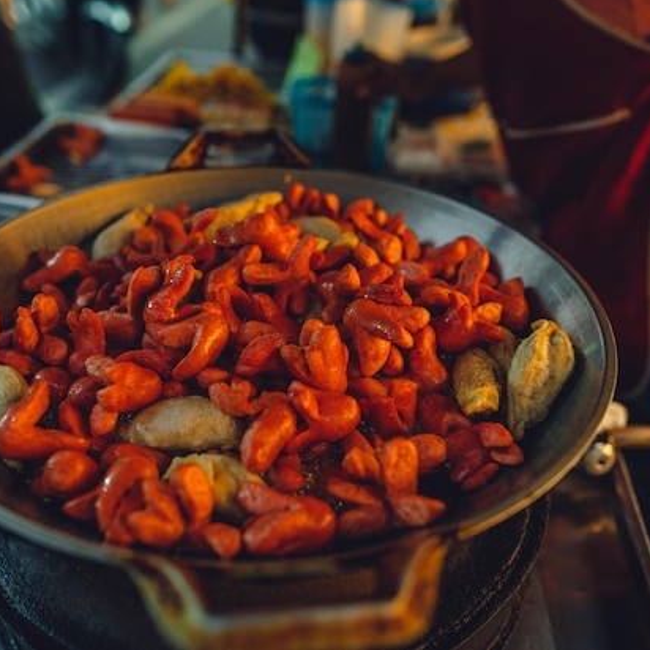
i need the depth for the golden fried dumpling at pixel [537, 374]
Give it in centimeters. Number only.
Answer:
60.0
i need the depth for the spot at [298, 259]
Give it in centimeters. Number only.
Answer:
66.3
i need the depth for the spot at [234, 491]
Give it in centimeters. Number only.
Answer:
55.3
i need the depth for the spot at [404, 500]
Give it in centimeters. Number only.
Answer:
54.1
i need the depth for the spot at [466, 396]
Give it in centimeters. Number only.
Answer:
60.9
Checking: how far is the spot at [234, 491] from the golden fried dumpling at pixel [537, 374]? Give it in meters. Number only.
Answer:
0.212
